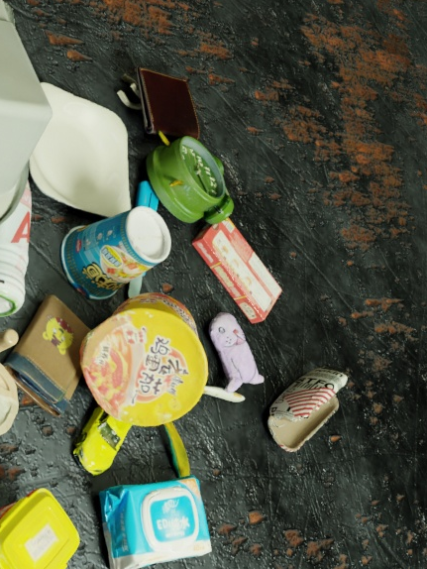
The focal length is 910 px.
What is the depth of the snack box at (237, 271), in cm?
130.7
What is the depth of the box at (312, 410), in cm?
128.2
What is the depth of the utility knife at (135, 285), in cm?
119.4
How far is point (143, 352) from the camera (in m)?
0.988
